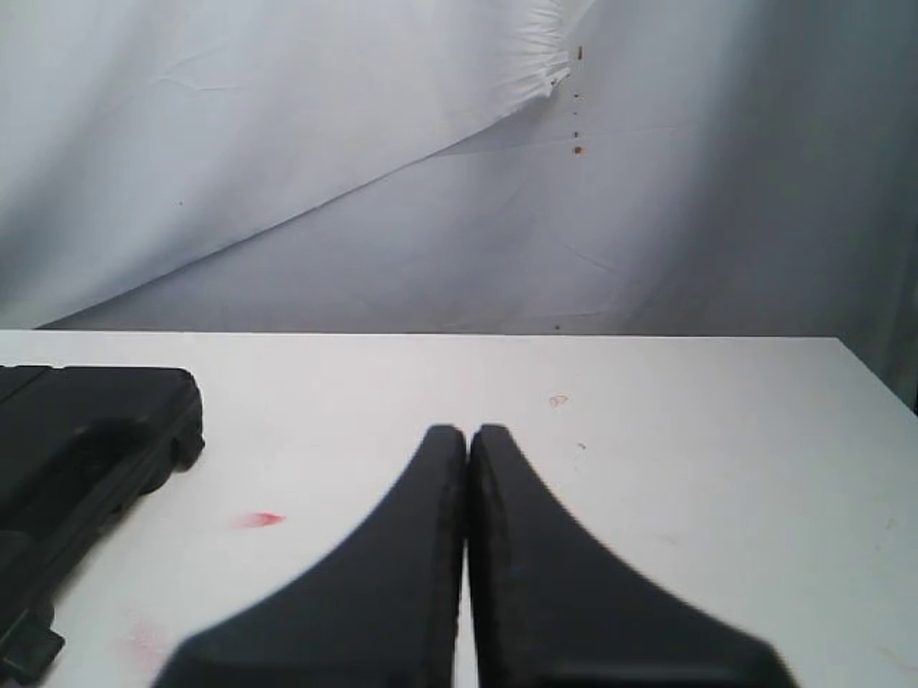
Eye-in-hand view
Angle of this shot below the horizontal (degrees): 25
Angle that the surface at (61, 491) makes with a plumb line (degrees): 12
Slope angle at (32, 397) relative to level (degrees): 0
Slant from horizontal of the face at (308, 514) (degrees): 0
